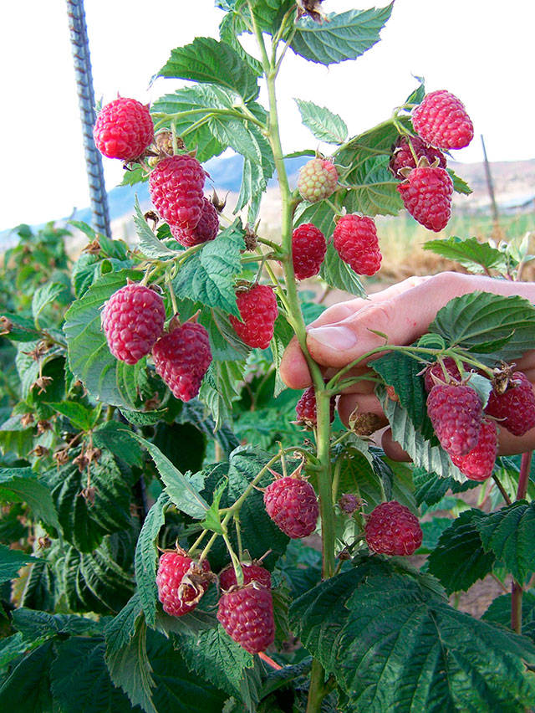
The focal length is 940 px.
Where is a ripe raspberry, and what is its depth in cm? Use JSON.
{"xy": [133, 321], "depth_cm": 32.6}
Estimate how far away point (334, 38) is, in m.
0.389
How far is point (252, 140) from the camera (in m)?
0.393
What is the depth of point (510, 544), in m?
0.436
